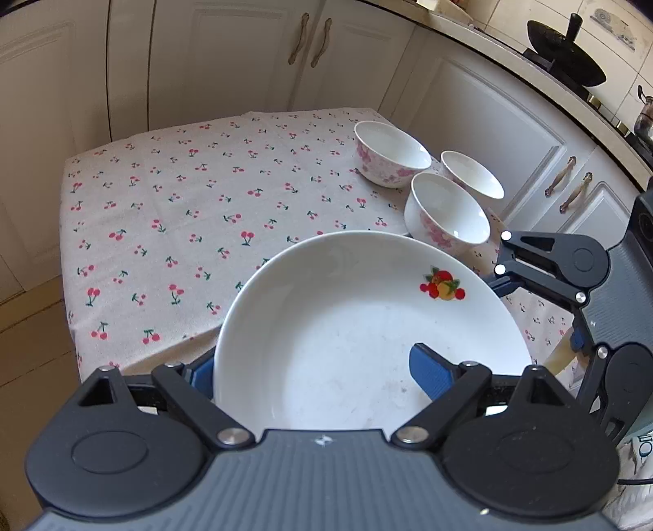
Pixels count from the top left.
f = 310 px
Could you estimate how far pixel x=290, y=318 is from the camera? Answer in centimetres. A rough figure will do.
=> ~16 cm
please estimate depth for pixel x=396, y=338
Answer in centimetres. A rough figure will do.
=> ~18 cm
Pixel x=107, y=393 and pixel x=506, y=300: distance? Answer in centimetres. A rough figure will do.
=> ~39 cm
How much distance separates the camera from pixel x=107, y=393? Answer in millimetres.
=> ~76 mm
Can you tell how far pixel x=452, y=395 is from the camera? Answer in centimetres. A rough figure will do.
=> ~8 cm
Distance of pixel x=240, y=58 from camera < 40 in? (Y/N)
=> Y
